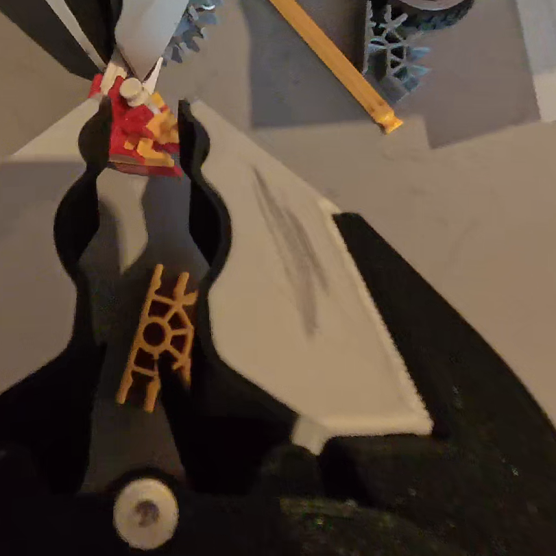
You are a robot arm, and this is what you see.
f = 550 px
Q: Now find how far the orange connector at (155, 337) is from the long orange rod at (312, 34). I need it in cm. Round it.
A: Around 11 centimetres, point to point.
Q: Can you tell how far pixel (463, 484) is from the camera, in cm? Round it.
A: That's 7 centimetres.
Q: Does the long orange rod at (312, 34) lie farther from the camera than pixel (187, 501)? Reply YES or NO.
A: YES
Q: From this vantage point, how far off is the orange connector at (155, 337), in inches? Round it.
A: Estimated at 6 inches.
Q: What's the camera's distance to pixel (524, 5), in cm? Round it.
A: Roughly 15 centimetres.
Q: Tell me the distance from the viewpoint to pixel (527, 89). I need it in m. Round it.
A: About 0.21 metres.
